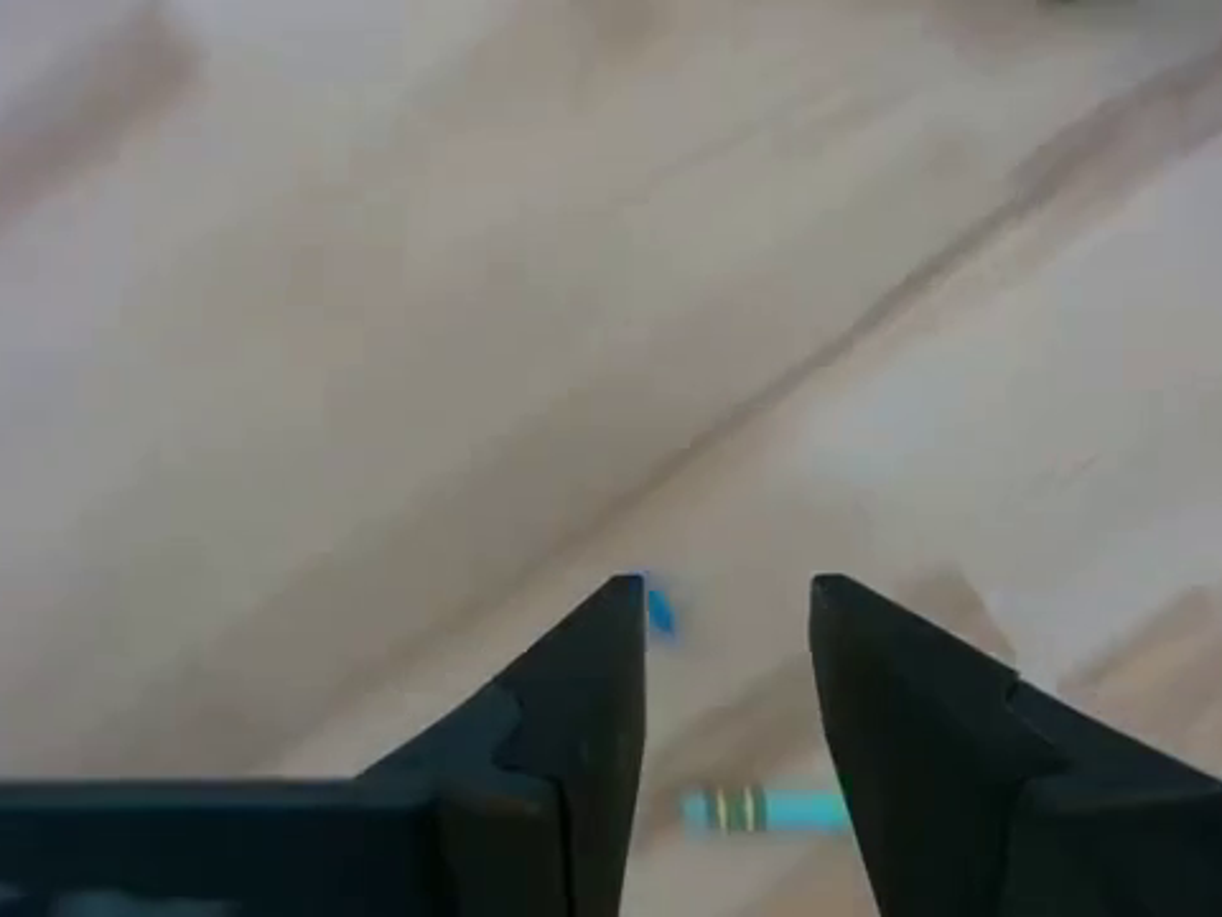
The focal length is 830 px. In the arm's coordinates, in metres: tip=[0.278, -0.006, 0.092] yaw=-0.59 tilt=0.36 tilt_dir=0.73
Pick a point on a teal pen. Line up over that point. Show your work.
Teal pen: at (765, 813)
Spot straight below the gripper: (662, 534)
Offset right in the picture ≈ 0.026 m
Offset up in the picture ≈ -0.073 m
Picture right, in the arm's axes = (cos(yaw), sin(yaw)) = (cos(-0.59), sin(-0.59)) = (0.831, -0.556)
Picture up, in the arm's axes = (-sin(yaw), cos(yaw)) = (0.556, 0.831)
Move = offset right × picture right + offset up × picture up = 0.026 × (0.831, -0.556) + (-0.073) × (0.556, 0.831) = (-0.019, -0.075) m
Target = tip + move = (0.278, -0.006) + (-0.019, -0.075) = (0.259, -0.081) m
Length of the move = √((-0.019)² + (-0.075)²) = 0.077 m
Lined up before the move (within 0.02 m)? 0.077 ≥ 0.02, so no
